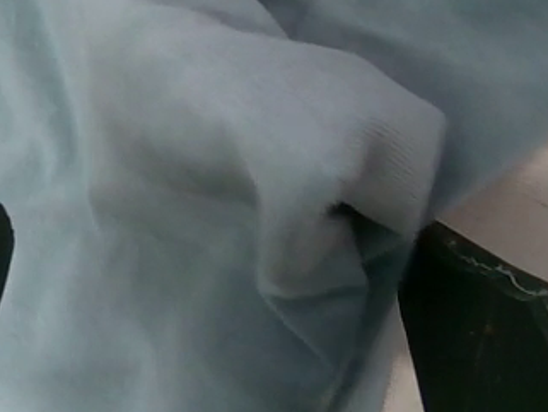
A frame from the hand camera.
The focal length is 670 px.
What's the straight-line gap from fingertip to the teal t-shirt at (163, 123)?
1.4 in
